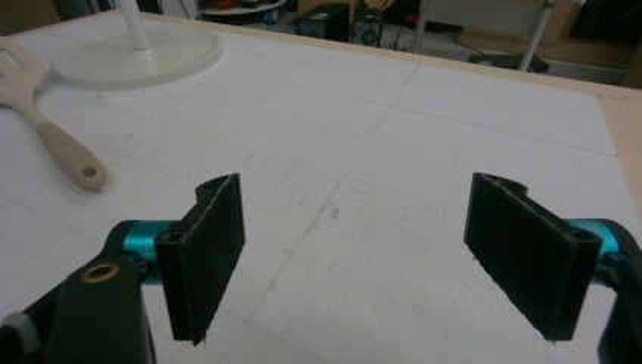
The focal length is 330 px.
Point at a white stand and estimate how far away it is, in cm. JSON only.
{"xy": [140, 58], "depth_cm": 41.3}
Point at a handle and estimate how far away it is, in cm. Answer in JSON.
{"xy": [79, 163], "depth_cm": 24.0}
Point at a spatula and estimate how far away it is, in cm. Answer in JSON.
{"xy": [23, 72], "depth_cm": 39.6}
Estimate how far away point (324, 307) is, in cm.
17.3
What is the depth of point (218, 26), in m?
0.57
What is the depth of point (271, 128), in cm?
30.7
